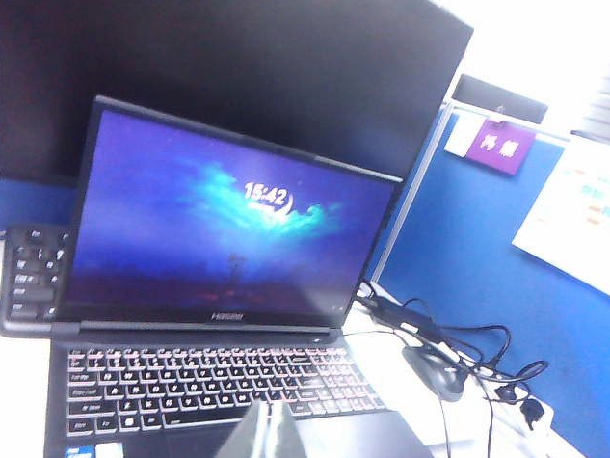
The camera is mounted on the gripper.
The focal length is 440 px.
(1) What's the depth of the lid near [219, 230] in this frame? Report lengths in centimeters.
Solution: 48 cm
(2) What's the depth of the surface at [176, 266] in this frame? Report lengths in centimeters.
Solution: 48 cm
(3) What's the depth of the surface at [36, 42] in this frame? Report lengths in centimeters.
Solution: 43 cm
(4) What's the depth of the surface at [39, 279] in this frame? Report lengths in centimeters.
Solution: 49 cm
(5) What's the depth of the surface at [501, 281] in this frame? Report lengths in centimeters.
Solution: 83 cm
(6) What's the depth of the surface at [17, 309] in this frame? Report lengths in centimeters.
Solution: 45 cm
